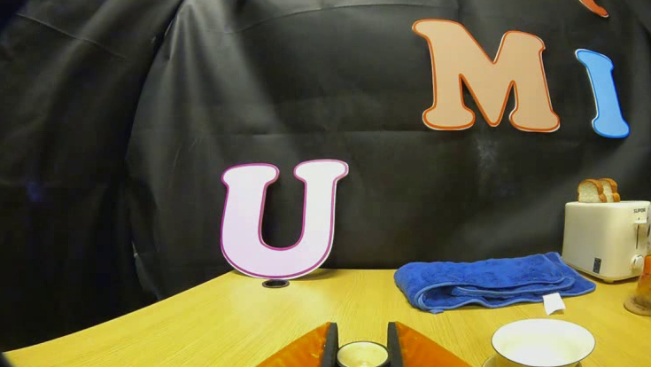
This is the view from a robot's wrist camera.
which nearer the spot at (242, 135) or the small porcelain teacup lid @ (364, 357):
small porcelain teacup lid @ (364, 357)
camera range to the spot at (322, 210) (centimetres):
59
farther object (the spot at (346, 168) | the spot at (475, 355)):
spot at (346, 168)
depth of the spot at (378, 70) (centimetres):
58
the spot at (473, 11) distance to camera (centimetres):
53
